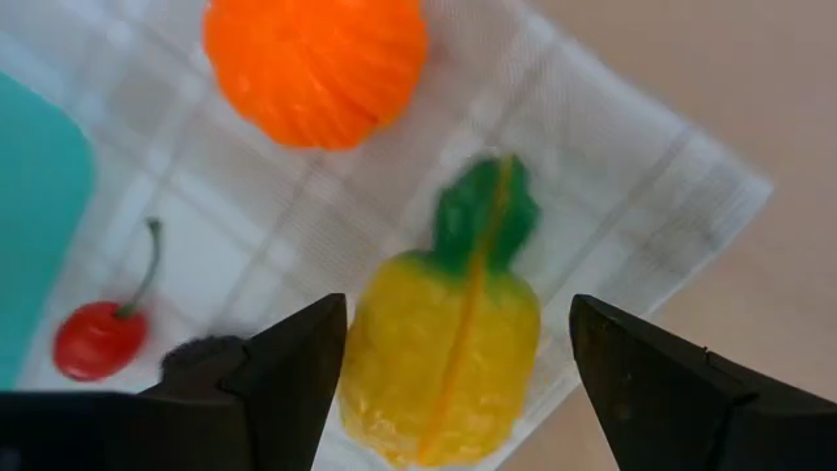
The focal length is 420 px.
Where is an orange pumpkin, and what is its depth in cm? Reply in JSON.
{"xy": [314, 66], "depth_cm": 8.7}
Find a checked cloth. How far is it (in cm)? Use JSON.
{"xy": [615, 170], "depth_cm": 11.2}
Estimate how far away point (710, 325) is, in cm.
11.8
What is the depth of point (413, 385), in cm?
9.7
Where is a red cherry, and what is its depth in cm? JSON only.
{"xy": [96, 336], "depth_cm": 13.2}
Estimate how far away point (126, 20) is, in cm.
12.7
